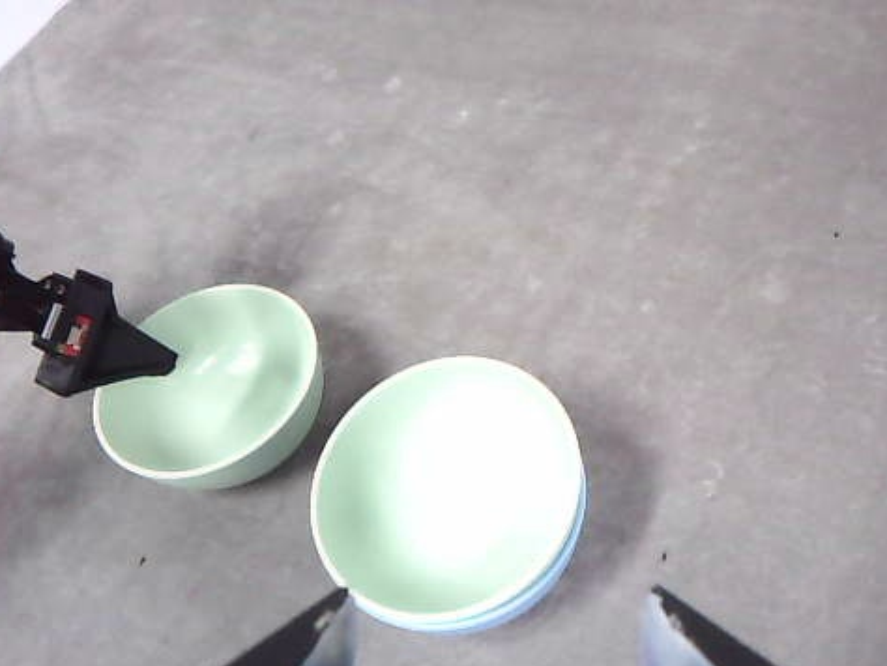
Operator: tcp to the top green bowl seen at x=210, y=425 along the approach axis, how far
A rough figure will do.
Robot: 38 cm
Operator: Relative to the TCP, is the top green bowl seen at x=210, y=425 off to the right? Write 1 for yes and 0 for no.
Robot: 0
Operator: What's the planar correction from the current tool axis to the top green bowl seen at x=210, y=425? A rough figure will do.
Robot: left 18 cm; down 11 cm
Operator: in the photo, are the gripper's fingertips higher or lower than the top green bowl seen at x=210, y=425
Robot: lower
